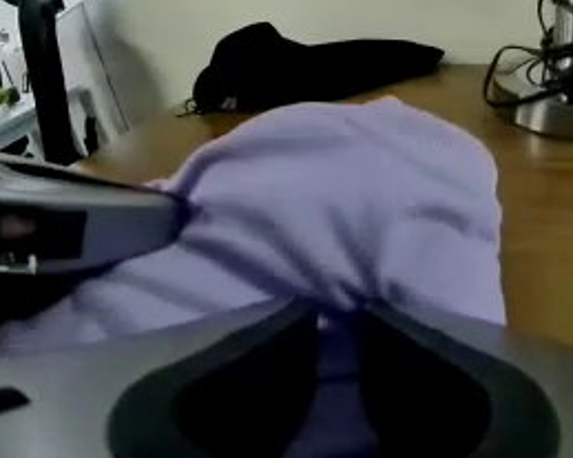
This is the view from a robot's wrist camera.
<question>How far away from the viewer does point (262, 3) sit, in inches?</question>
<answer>About 17.8 inches.</answer>
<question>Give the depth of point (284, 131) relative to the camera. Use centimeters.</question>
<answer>About 13.6 centimeters.</answer>
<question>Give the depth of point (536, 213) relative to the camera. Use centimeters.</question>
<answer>About 15.2 centimeters.</answer>
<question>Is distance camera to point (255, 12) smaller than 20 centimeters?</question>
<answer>No.</answer>
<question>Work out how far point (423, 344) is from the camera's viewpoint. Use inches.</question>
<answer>About 3.0 inches.</answer>
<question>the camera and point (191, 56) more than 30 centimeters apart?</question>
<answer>Yes.</answer>
